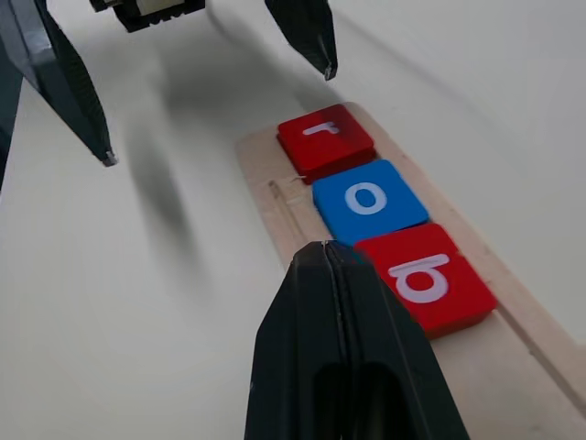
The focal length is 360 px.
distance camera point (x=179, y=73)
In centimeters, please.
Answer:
It's about 21.1 cm away.
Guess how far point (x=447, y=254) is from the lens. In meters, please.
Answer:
The camera is 0.111 m from point (x=447, y=254).
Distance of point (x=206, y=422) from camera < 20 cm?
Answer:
yes
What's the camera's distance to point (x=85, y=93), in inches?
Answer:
Estimated at 4.3 in.
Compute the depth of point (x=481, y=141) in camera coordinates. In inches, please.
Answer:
It's about 6.1 in away.
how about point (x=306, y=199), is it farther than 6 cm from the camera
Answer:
yes
